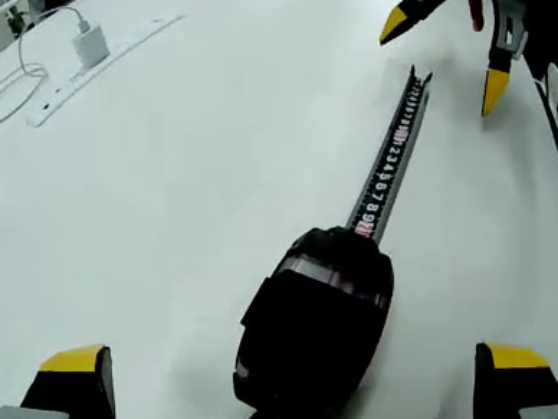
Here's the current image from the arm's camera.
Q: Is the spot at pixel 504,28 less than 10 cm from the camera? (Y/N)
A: N.
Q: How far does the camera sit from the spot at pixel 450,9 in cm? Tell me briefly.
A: Somewhere near 49.3 cm.
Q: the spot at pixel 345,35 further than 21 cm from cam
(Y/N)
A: Y.
